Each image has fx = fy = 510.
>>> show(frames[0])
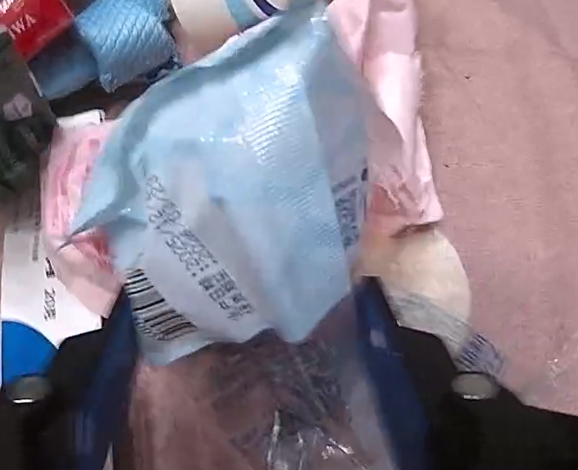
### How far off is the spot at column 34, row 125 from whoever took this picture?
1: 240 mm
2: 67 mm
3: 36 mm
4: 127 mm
4

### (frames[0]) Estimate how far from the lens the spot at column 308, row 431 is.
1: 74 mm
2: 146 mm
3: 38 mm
2

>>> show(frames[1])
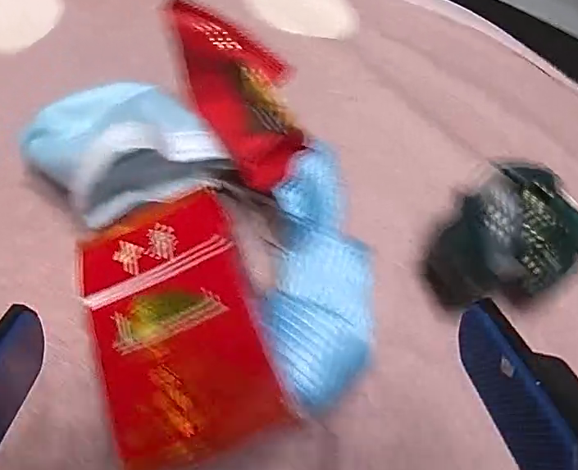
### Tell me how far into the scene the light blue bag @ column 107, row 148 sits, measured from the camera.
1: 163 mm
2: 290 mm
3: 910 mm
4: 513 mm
1

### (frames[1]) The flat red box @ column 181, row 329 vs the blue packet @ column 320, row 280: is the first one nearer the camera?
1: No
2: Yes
2

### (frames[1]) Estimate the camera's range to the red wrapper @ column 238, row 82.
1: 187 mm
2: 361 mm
1

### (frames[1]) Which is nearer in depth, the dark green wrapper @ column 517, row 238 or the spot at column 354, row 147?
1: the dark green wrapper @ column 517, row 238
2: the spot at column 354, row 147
1

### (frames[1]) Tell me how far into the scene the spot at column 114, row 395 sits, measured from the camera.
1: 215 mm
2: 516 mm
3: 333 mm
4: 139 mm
4

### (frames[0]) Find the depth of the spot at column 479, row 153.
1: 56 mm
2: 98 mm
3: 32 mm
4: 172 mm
4

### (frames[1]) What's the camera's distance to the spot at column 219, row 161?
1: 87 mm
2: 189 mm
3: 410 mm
2

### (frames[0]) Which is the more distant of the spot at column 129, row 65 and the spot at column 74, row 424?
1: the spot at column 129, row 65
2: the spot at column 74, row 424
1

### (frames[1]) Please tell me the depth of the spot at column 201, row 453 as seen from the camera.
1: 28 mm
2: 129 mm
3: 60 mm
2

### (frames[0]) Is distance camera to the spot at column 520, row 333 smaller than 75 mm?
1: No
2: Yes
1

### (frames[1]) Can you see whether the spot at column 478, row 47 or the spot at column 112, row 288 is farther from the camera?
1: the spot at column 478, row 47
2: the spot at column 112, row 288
1

